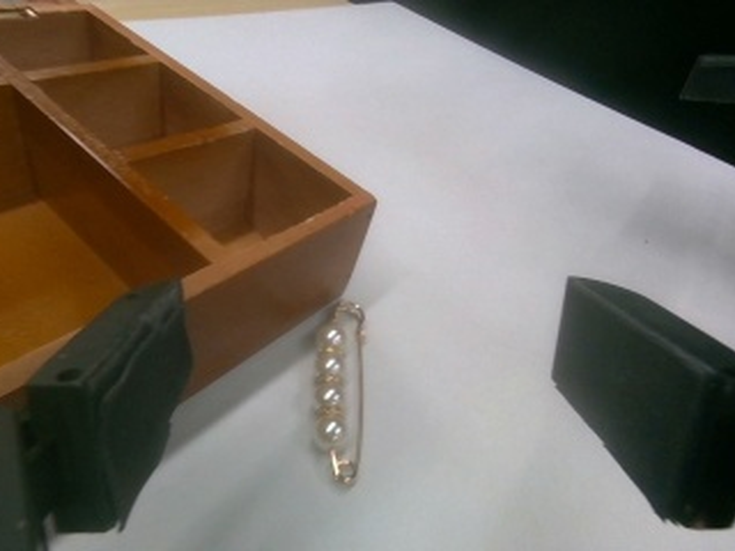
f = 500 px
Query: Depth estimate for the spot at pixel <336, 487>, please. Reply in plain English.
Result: The scene depth at the spot at pixel <336, 487> is 15.2 centimetres.
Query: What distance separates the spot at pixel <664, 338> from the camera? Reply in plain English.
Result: The z-distance from the camera to the spot at pixel <664, 338> is 7.5 centimetres.
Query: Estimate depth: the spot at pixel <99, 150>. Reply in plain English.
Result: The spot at pixel <99, 150> is at a depth of 15.5 centimetres.
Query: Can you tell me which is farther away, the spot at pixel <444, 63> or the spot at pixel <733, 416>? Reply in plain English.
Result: As for the spot at pixel <444, 63> and the spot at pixel <733, 416>, the farther away is the spot at pixel <444, 63>.
